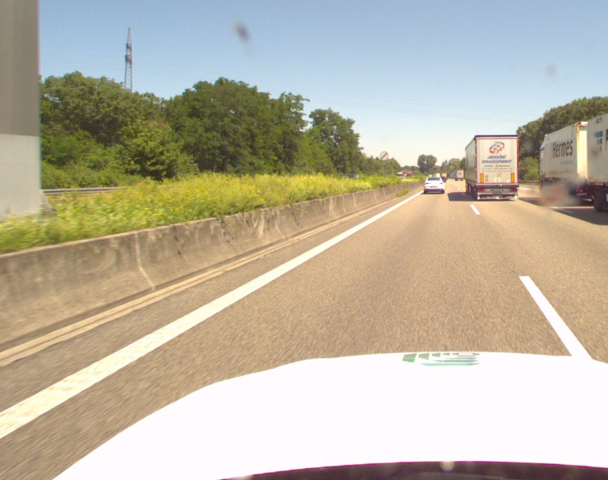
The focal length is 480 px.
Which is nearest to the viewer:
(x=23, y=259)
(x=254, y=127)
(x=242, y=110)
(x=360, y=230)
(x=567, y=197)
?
(x=23, y=259)

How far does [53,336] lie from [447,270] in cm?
493

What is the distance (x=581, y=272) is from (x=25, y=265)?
6911 mm

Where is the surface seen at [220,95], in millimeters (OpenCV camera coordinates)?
(-9688, -17589, 61325)

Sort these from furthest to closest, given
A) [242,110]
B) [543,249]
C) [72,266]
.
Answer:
[242,110]
[543,249]
[72,266]

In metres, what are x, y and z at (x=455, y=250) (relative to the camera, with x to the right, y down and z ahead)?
(3.09, 0.26, 9.48)

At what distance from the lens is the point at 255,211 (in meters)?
11.0

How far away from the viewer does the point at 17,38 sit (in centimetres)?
723

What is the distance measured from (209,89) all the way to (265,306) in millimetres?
58703

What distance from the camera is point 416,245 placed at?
10.4m

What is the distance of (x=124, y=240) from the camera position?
7.20m

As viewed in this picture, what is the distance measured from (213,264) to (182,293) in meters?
1.67

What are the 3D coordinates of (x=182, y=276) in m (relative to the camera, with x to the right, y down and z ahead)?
(-1.69, 0.49, 8.02)

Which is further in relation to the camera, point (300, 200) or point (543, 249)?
point (300, 200)

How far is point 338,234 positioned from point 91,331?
808 centimetres

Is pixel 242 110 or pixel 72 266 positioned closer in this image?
pixel 72 266

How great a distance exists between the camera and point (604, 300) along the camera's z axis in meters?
5.11

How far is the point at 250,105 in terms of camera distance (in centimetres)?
6283

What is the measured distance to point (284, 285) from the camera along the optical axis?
7.20 m

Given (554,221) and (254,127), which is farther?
(254,127)

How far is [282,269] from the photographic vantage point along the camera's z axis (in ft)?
27.8

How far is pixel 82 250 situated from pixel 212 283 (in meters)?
1.82

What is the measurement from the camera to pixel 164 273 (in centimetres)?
780
